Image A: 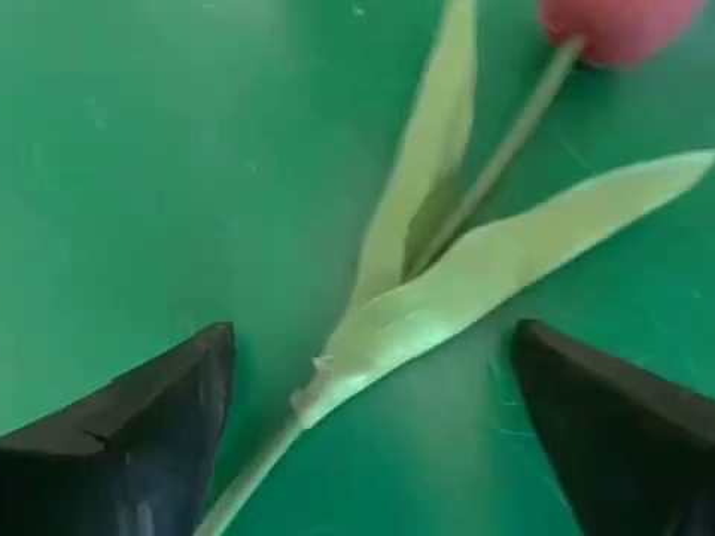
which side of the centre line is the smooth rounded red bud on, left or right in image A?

right

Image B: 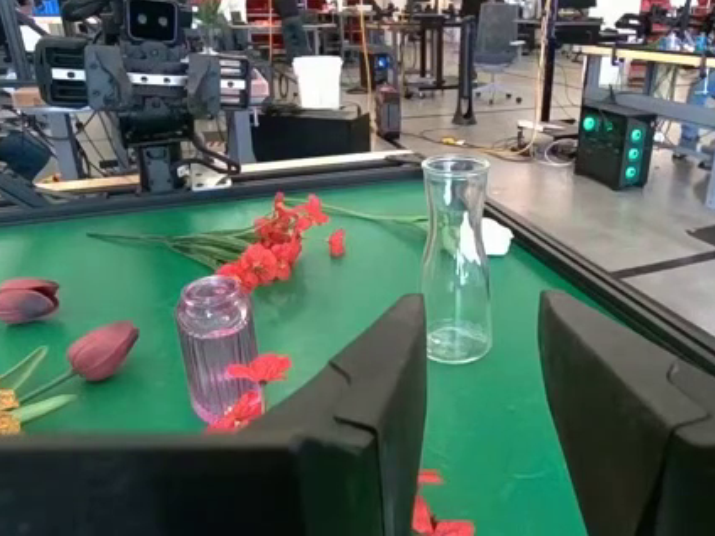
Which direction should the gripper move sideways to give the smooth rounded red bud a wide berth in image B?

right

